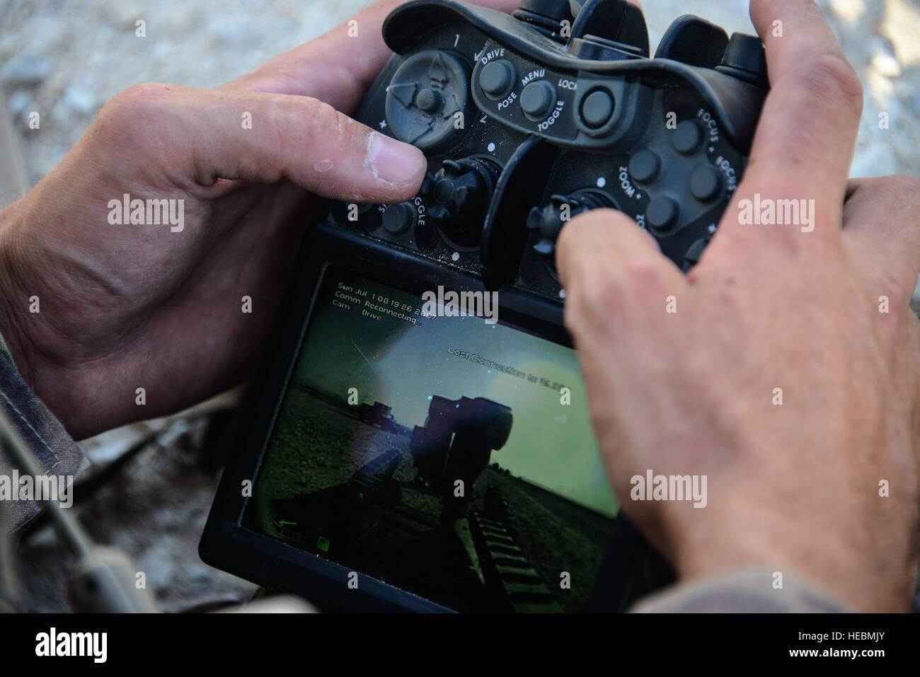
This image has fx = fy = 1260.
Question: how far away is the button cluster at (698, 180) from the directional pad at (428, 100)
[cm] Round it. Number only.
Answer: 10

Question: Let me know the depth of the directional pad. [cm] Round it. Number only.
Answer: 42

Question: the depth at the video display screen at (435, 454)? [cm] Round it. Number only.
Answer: 42

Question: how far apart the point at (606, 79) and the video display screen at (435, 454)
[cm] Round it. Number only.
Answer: 13

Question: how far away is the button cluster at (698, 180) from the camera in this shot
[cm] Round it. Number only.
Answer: 37

